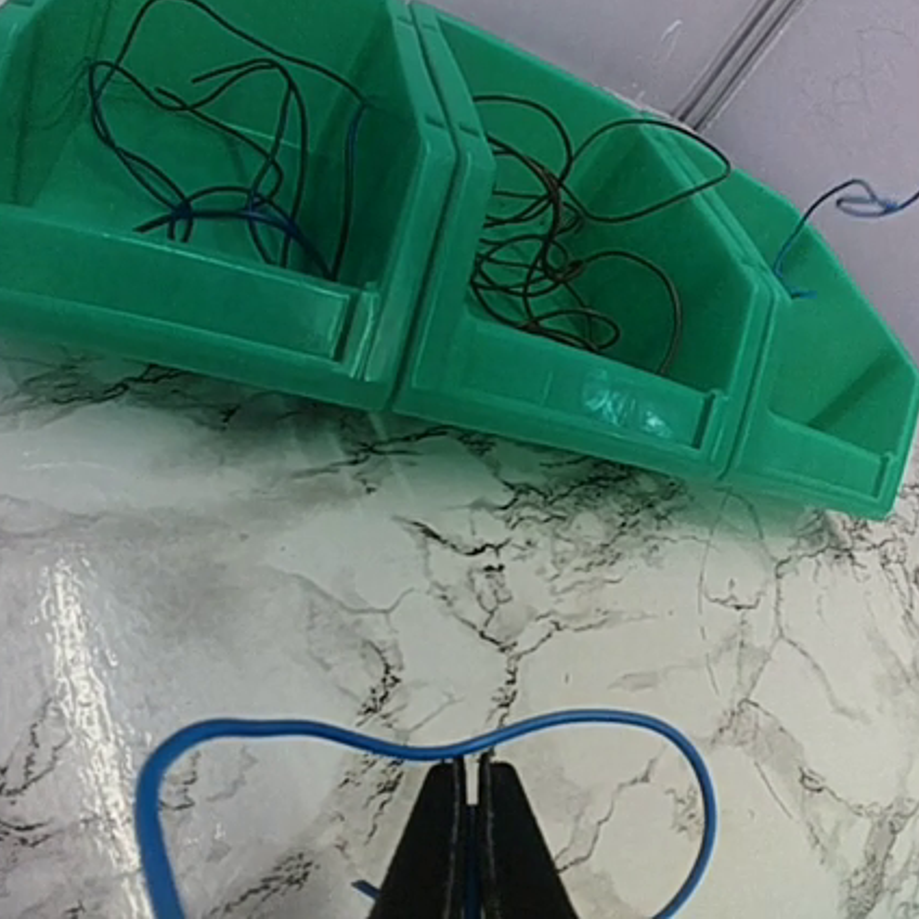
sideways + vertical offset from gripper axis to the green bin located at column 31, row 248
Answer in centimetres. left by 10 cm / up by 6 cm
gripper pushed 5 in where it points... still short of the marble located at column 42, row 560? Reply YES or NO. NO
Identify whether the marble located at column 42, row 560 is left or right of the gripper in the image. left
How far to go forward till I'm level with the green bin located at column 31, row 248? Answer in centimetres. 8 cm
